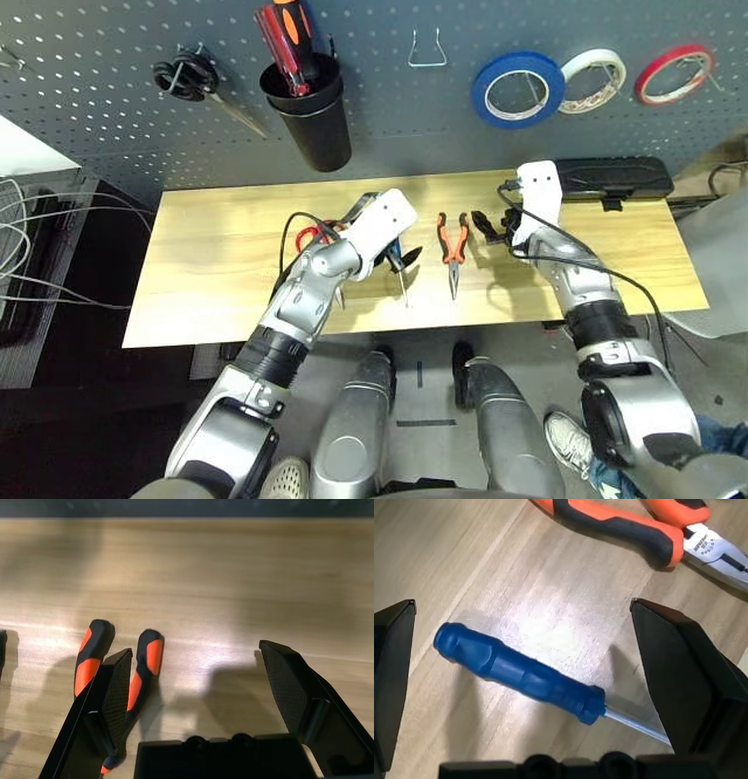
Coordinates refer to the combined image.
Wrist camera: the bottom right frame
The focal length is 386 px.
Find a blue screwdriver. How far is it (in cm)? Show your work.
Location: (520, 671)
Opposite edges: (546, 702), (560, 672)
Span in the image = sqrt((560 - 546)^2 + (702 - 672)^2) = 33 px
Actual span ≈ 1.6 cm
Depth = focal length * actual span / span in the image = 386 * 1.6 / 33 = 18.7 cm
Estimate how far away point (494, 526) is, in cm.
21.5
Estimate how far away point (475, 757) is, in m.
0.19
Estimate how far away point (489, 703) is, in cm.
19.4
